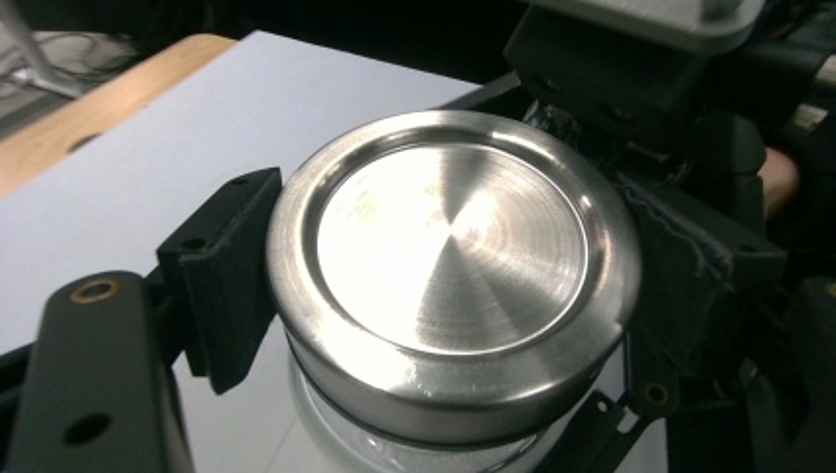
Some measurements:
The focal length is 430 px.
- how far away is the brushed steel lid from the camera in this shot
- 3.3 in.
- What would you say the width of the brushed steel lid is?
- 2.7 in.
